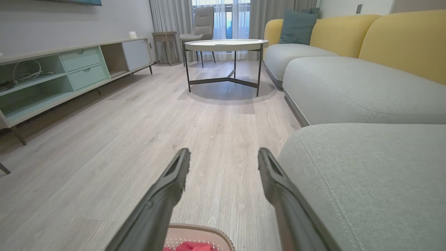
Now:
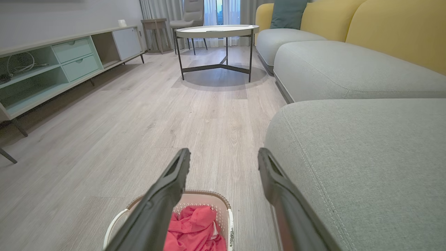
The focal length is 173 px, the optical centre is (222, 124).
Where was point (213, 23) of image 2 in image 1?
[222, 37]
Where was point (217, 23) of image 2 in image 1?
[226, 37]
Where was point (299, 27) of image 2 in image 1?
[308, 42]
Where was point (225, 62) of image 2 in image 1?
[232, 76]
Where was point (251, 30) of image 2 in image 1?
[260, 45]
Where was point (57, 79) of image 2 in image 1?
[62, 87]
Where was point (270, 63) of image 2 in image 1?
[279, 78]
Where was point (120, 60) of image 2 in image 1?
[128, 70]
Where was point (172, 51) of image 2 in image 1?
[181, 63]
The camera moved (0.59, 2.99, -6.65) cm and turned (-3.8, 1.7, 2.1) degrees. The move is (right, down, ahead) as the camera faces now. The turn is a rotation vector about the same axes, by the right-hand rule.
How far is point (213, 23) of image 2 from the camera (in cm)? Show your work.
Match in image 1: (222, 37)
Lens distortion: small
Without the rotation = (222, 37) rotated by (3.8, -1.7, -2.1) degrees = (213, 22)
Disparity in y = 22 - 23 = -1 px, too small to triangulate
Estimated depth ~ 378.6 cm
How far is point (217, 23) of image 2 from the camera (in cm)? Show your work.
Match in image 1: (226, 37)
Lens distortion: small
Without the rotation = (226, 37) rotated by (3.8, -1.7, -2.1) degrees = (217, 22)
Disparity in y = 22 - 23 = -1 px, too small to triangulate
Estimated depth ~ 380.6 cm
